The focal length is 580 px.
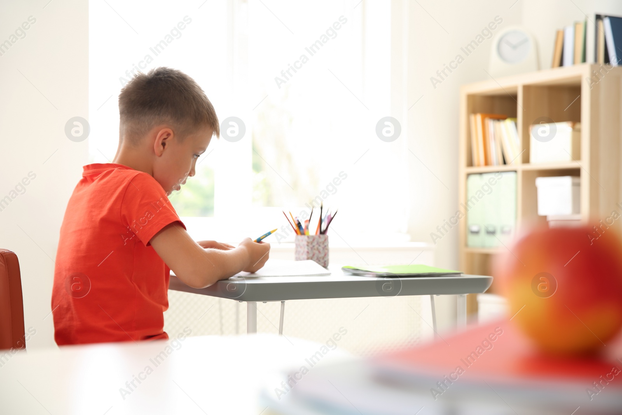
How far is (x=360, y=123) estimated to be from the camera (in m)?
3.04

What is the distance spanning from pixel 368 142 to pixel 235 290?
2.04 metres

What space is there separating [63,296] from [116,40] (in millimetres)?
1757

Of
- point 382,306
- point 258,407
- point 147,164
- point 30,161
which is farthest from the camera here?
point 382,306

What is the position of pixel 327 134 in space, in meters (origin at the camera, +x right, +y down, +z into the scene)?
(0.08, -0.38, 3.02)

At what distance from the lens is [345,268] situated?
57.2 inches

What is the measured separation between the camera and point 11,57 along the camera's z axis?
2.15m

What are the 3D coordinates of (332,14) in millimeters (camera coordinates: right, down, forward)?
(111, -995, 3010)

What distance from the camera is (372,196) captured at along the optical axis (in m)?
3.04

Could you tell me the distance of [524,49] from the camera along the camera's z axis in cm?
297

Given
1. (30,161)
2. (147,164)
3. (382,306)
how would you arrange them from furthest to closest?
(382,306), (30,161), (147,164)

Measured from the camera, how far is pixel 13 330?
1.00 metres

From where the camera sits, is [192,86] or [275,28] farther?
[275,28]

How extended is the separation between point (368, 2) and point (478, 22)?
0.63 meters

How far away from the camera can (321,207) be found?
5.14 feet

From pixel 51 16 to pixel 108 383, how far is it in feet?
7.45

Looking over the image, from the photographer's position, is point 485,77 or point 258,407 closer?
point 258,407

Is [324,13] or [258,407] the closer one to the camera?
[258,407]

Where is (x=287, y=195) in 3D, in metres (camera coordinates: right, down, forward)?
(-0.12, -0.06, 2.90)

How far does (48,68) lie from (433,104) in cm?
186

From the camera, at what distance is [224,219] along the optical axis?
2.77m

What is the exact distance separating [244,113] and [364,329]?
45.8 inches

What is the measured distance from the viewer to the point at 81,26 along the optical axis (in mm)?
2268
